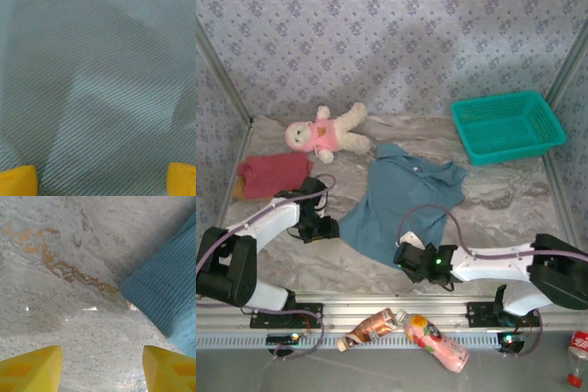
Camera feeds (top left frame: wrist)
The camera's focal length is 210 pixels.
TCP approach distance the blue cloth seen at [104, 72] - 3.5 cm
